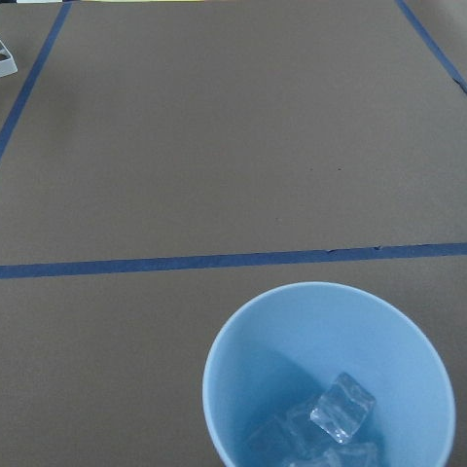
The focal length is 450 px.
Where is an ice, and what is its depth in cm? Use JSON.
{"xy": [341, 411], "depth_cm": 19.2}
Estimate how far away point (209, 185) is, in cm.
32.5
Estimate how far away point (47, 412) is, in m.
0.217
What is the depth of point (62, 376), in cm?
22.9
